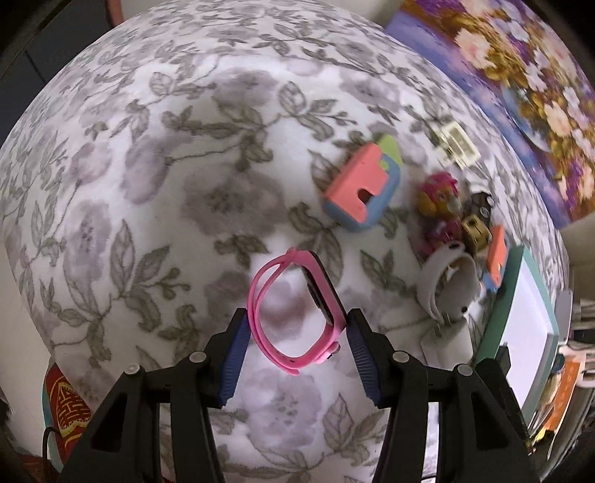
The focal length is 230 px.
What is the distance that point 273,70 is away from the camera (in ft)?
0.576

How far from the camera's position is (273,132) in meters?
0.166

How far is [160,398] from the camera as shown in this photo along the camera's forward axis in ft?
0.192

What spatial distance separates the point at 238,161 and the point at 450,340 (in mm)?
208

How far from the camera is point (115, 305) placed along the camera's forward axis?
0.410 feet

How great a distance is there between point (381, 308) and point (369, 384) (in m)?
0.094

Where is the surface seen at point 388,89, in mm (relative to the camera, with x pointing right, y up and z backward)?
(103, 187, -192)

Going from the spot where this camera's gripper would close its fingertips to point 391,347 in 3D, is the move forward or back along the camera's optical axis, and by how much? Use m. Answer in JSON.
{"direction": "back", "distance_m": 0.051}

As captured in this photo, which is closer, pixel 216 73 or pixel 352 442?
pixel 352 442

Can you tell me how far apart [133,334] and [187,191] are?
112 millimetres

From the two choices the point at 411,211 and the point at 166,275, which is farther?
the point at 411,211

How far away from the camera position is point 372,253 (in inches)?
6.45

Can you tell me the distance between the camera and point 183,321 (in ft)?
0.439

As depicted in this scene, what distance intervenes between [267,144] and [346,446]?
0.833 feet

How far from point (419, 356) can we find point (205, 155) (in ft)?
0.776

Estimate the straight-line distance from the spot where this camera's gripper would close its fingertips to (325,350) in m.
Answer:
0.027

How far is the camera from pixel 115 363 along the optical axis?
0.384 ft

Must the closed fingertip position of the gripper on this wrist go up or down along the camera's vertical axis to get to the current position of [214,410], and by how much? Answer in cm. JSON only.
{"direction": "down", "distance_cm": 7.4}

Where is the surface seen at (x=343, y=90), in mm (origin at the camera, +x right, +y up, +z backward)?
(48, 172, -189)

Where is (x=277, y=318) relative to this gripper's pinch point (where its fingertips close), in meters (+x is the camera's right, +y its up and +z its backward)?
(-0.012, -0.007, -0.014)

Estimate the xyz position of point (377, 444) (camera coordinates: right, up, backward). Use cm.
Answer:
(7.1, -16.5, -14.0)

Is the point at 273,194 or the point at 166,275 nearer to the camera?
the point at 166,275

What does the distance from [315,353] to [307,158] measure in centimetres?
13.8

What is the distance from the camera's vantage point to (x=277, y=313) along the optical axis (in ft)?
0.477

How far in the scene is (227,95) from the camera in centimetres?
16.5
